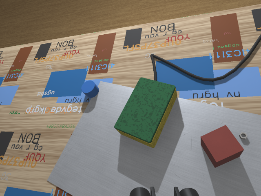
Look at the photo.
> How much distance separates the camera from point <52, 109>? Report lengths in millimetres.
Approximately 465mm.
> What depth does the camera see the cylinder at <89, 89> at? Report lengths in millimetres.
Maybe 428mm.
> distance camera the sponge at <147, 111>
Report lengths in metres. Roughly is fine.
Looks like 0.34m.
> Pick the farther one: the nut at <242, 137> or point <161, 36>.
That would be point <161, 36>.
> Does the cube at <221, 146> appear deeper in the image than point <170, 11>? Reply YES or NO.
NO
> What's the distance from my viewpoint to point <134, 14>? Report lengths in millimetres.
1860mm, roughly.
